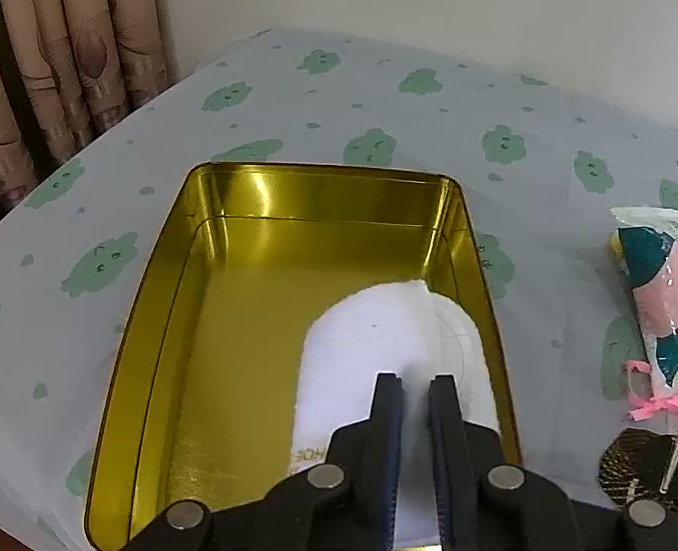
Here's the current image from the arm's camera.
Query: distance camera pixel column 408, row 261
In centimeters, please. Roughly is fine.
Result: 30 centimeters
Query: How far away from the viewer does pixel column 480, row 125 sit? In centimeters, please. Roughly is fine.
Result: 42 centimeters
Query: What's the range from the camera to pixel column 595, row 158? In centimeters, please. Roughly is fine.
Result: 39 centimeters
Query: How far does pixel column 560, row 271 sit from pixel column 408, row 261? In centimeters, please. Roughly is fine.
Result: 11 centimeters
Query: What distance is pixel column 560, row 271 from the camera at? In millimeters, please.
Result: 299 millimeters
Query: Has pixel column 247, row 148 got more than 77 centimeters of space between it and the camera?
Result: no
